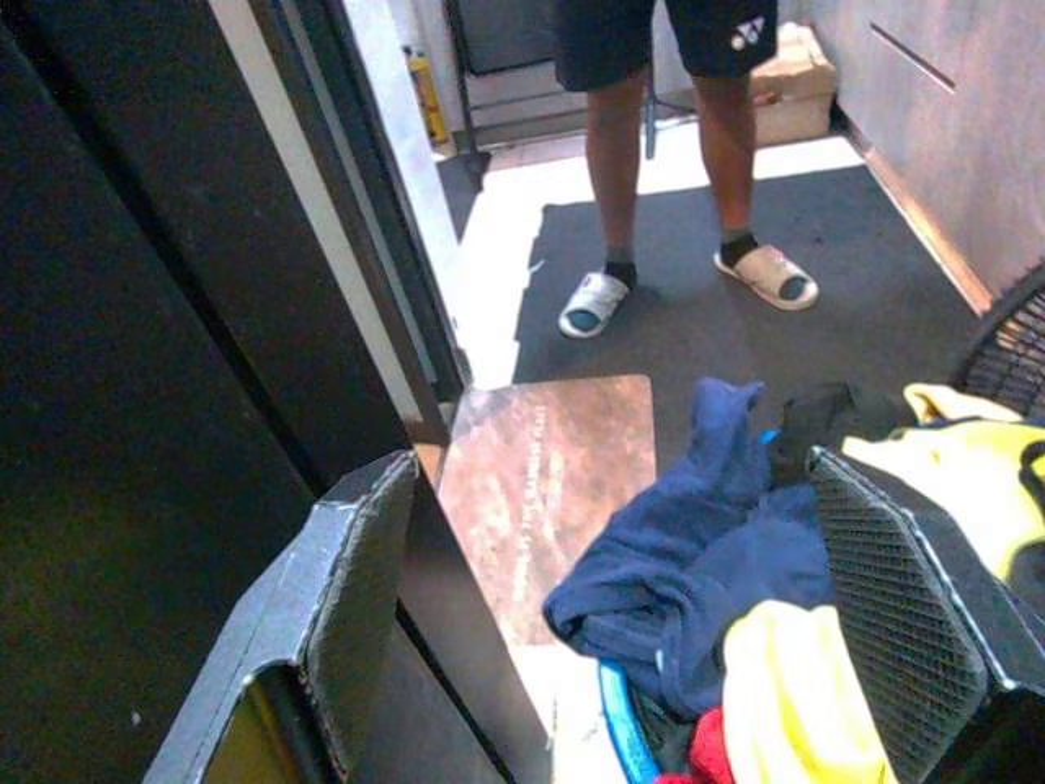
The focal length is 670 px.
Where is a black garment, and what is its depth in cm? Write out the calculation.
Pixel: (840, 409)
Edges: (769, 454), (884, 395)
Size in the image = sqrt((884 - 769)**2 + (454 - 395)**2) = 129 px
Actual size ~ 7.8 cm
Depth = focal length * actual size / size in the image = 670 * 7.8 / 129 = 40.5 cm
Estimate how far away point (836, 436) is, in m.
0.389
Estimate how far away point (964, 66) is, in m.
1.105
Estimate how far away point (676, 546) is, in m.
0.357
